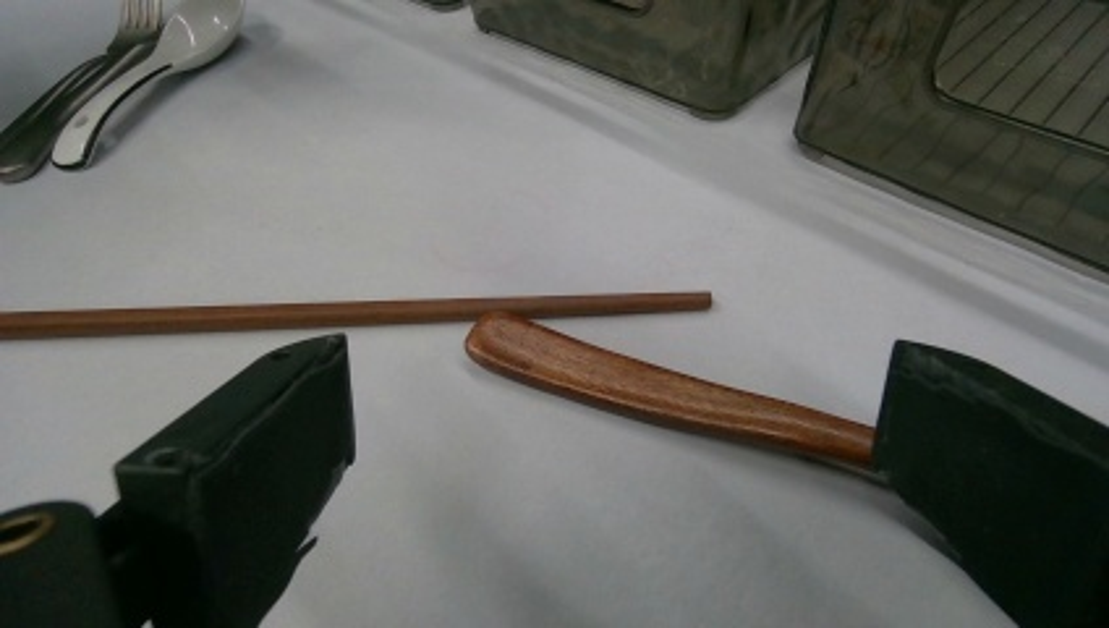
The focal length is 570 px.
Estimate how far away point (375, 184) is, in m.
0.208
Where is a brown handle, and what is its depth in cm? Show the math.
Position in the image: (524, 351)
Edge pixels: (661, 424), (677, 374)
Size in pixels = √((677 − 661)² + (424 − 374)²) = 52 px
Physical size ≈ 1.3 cm
Depth = focal length × physical size ÷ size in pixels = 570 × 1.3 ÷ 52 = 14.2 cm
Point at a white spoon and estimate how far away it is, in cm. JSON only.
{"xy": [205, 37], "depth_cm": 28.3}
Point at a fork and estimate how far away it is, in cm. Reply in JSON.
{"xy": [30, 137], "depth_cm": 24.4}
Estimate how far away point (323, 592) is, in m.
0.117
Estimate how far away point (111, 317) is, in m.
0.172
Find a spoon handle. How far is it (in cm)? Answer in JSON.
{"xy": [71, 158], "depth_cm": 23.0}
